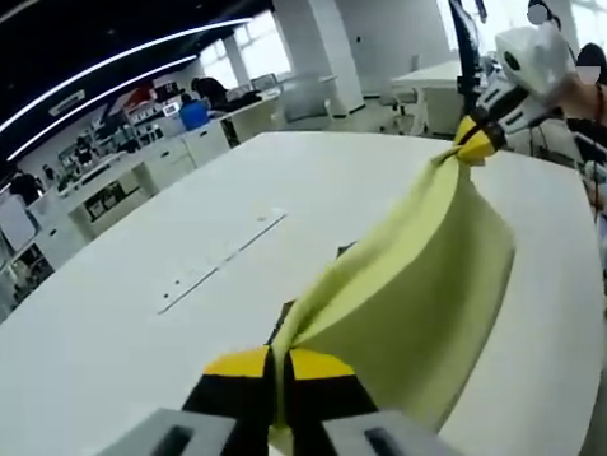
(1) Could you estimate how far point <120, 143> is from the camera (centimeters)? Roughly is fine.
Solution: Approximately 443 centimeters
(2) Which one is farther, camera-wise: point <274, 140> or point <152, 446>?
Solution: Point <274, 140>
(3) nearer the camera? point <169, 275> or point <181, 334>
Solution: Point <181, 334>
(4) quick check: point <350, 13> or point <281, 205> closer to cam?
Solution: Point <281, 205>
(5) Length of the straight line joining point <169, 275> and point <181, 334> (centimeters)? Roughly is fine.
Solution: Approximately 15 centimeters
